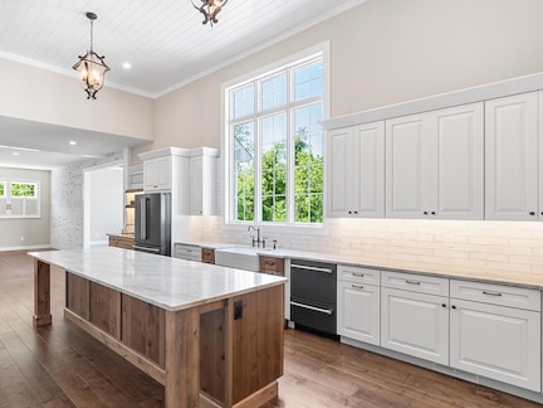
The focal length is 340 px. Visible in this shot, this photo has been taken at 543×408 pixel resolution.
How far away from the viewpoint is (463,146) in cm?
311

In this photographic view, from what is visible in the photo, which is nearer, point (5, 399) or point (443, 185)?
point (5, 399)

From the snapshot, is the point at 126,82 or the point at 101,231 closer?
the point at 126,82

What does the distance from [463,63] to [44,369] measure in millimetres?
4537

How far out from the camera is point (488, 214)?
3.00 m

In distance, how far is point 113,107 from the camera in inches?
230

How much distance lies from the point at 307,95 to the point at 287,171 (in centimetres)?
102

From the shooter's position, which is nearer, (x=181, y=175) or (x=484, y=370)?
(x=484, y=370)

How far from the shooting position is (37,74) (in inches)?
190

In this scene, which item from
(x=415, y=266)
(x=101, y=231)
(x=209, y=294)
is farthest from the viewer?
(x=101, y=231)

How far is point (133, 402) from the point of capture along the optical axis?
2.26 m

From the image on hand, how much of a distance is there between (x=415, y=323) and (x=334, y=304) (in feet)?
2.43

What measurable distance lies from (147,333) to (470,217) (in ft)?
9.09

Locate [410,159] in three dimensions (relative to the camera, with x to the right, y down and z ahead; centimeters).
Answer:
(123, -40, 336)

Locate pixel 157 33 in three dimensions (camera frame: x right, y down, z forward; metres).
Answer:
(-1.50, -2.22, 4.37)

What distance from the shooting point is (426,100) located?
128 inches

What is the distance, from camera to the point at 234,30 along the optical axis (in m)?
4.49

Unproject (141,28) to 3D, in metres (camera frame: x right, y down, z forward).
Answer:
(-1.66, -2.22, 4.20)

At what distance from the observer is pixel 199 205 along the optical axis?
212 inches

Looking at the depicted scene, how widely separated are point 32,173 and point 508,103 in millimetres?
12656

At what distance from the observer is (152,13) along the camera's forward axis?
3905 mm

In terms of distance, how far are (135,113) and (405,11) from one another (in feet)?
15.2

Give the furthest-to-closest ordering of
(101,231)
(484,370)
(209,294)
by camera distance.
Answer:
1. (101,231)
2. (484,370)
3. (209,294)
